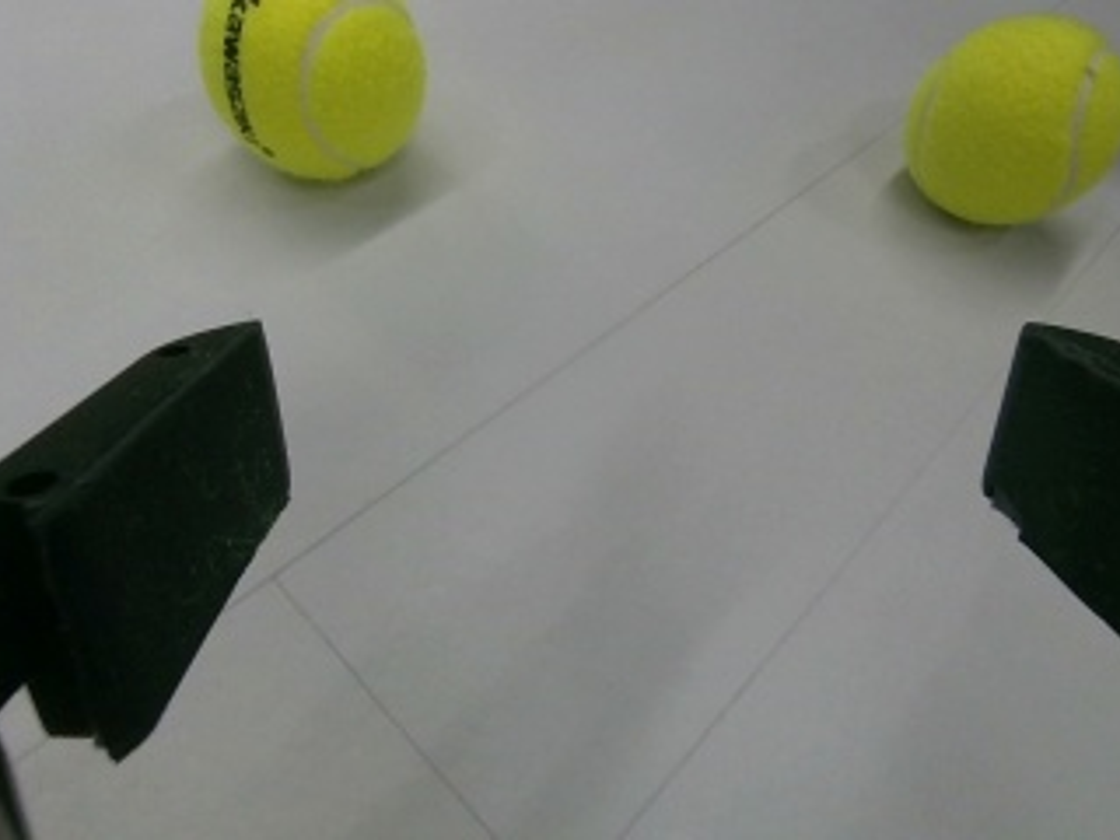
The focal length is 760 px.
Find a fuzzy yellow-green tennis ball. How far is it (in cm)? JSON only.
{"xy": [1023, 99], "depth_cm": 22.9}
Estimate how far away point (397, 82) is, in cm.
22.2
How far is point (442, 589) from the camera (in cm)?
17.3
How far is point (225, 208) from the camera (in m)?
0.239
